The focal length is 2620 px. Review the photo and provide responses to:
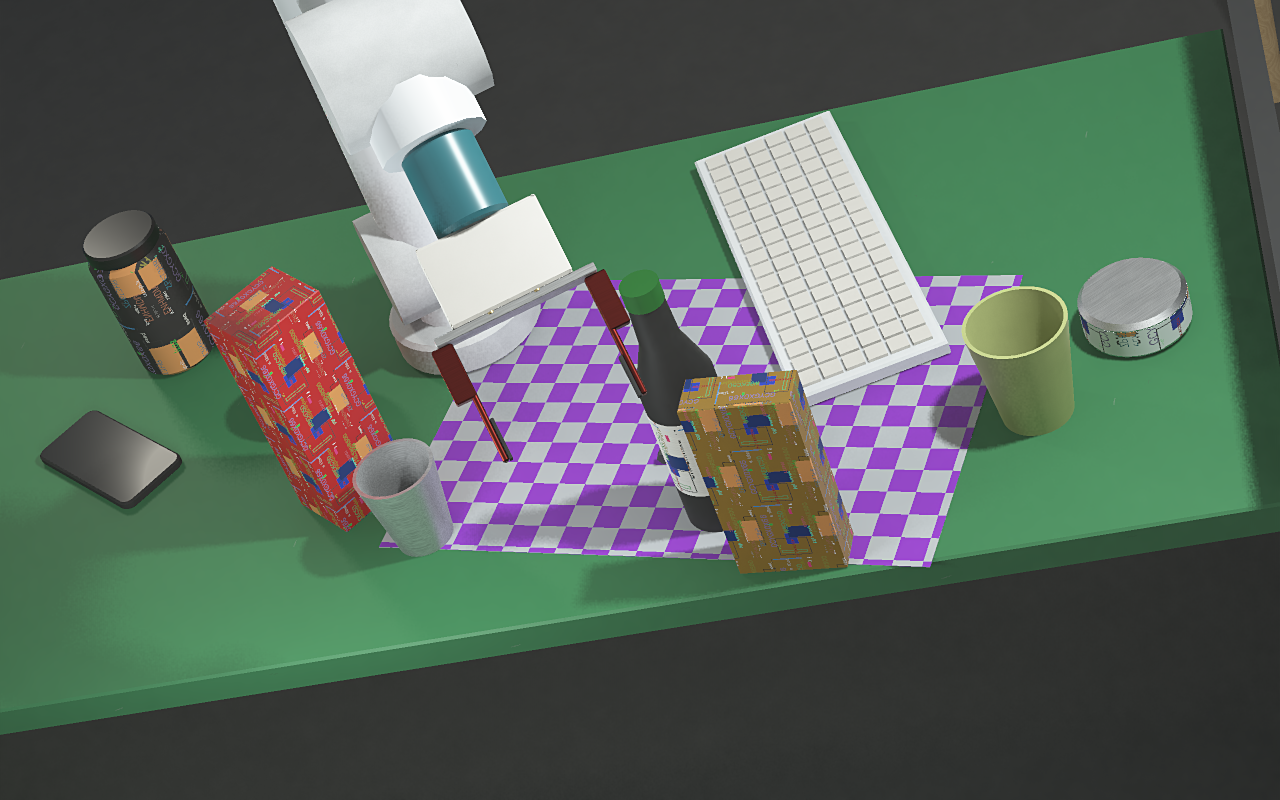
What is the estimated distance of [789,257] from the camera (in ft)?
7.26

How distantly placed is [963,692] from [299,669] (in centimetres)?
83.4

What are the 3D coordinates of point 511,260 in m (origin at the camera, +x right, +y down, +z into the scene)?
(-0.085, -0.092, 1.729)

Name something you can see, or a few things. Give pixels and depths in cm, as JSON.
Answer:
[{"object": "keyboard", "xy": [820, 259], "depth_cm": 220.2}, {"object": "can", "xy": [1135, 307], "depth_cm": 201.2}]

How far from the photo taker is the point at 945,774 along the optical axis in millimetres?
2567

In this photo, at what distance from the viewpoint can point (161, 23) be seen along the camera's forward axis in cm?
413.1

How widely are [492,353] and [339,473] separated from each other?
196 mm

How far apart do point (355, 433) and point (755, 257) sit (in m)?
0.38

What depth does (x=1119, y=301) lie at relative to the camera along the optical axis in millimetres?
2023

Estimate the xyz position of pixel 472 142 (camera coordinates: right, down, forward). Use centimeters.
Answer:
(-11.1, -17.1, 174.0)

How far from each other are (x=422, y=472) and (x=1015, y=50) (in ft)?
5.09

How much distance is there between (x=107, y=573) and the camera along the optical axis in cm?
220.1

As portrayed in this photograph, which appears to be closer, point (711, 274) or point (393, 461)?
point (393, 461)

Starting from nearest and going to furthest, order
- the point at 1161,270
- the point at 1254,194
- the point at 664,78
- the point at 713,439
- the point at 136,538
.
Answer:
the point at 713,439, the point at 1161,270, the point at 136,538, the point at 1254,194, the point at 664,78

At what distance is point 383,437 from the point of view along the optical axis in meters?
2.14

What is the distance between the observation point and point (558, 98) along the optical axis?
364.1cm

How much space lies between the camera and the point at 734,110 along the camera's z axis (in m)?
3.50

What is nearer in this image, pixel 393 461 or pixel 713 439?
pixel 713 439
